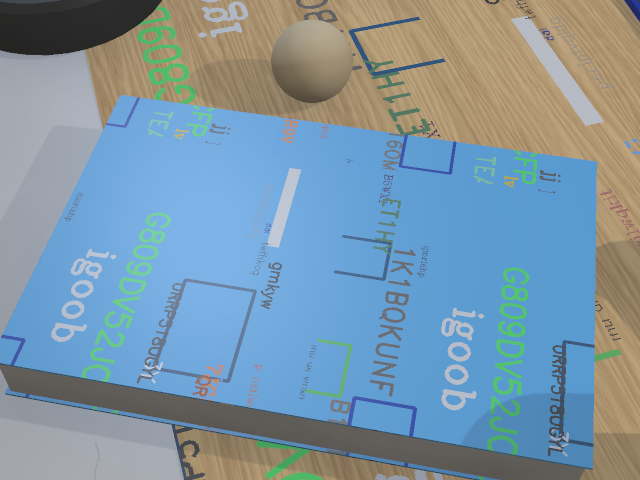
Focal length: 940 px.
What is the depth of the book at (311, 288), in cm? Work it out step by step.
Real span ≈ 23.3 cm
Edge pixels: (43, 251), (594, 328)
Apparent span = sqrt((594 - 43)^2 + (328 - 251)^2) = 556 px
Depth = focal length * real span / apparent span = 940 * 23.3 / 556 = 39.4 cm
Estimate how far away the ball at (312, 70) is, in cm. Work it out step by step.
Real span ≈ 4.1 cm
Edge pixels: (312, 20), (312, 102)
Apparent span = 102 - 20 = 82 px
Depth = focal length * real span / apparent span = 940 * 4.1 / 82 = 47.0 cm
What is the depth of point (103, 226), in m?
0.41
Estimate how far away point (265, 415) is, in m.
0.36
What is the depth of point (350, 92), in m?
0.51
